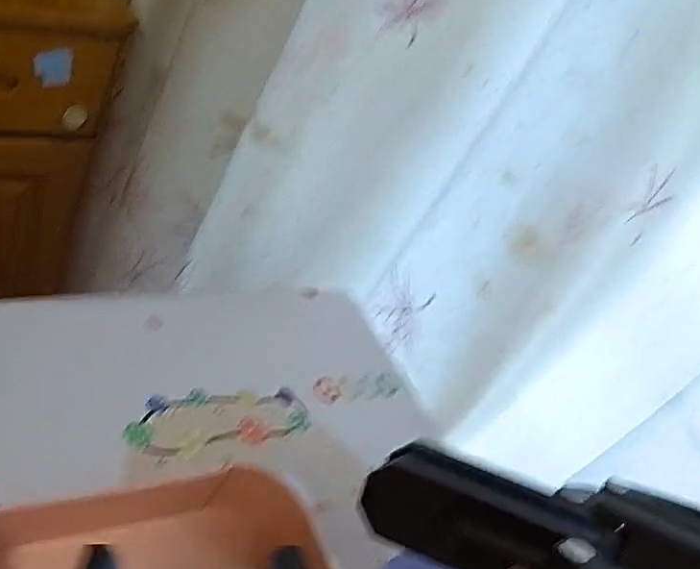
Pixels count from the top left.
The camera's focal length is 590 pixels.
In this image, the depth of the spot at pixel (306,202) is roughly 51.1 centimetres.
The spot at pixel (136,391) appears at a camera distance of 33.8 centimetres.
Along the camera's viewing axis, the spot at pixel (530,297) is 39.6 centimetres out.
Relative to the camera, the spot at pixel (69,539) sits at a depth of 24.5 centimetres.
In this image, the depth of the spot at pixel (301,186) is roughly 49.9 centimetres.
